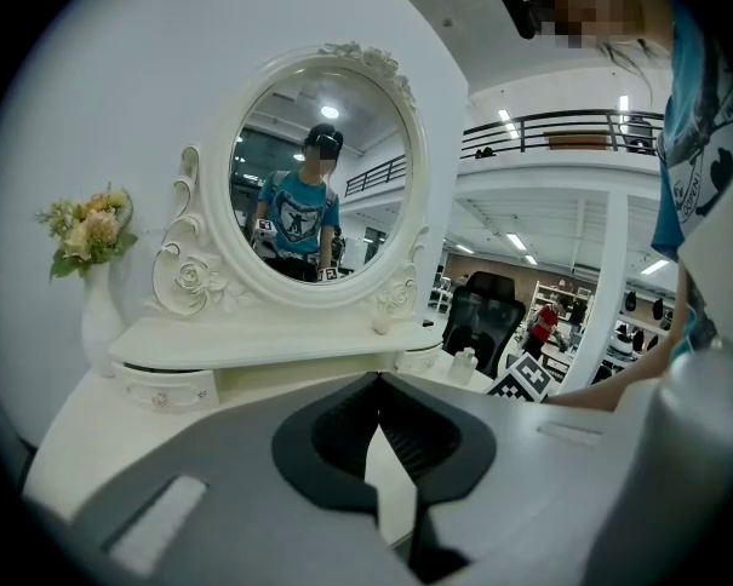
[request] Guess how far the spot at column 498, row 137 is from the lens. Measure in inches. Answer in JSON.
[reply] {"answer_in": 74.8}
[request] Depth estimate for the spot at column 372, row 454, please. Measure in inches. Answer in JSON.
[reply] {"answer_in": 9.0}
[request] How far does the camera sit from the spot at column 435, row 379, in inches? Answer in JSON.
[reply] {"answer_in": 18.1}
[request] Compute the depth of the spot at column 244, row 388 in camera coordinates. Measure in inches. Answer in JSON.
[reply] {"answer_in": 11.6}
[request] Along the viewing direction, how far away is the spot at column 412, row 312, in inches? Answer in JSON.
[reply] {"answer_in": 23.8}
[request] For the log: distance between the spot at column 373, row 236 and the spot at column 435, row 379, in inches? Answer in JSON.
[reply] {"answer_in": 17.0}
